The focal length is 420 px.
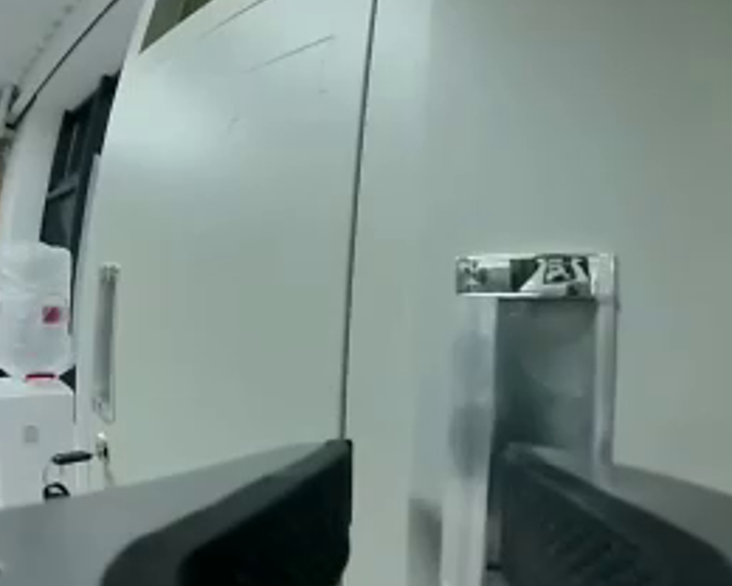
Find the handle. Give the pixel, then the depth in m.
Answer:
(530,393), 0.108 m

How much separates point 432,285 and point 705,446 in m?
0.087

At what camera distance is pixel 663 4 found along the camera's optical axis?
86mm

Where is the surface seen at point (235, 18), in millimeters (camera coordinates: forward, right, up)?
(220, -82, 159)

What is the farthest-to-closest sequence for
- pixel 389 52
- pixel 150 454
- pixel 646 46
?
pixel 150 454, pixel 389 52, pixel 646 46

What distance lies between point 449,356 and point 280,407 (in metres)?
0.079

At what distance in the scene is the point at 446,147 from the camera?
0.129m

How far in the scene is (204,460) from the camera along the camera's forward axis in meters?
0.205

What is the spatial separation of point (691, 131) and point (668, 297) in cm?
4.4

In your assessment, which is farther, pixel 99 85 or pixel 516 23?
pixel 99 85

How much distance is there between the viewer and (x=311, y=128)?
0.556ft

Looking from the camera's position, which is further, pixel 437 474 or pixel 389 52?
pixel 389 52

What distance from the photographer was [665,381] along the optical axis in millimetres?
88

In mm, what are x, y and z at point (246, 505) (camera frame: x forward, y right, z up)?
(73, -22, -37)

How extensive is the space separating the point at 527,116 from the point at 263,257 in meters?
0.120

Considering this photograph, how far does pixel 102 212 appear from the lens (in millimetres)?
312

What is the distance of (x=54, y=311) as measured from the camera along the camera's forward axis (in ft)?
4.479

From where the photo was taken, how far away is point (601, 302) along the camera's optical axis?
0.098 meters
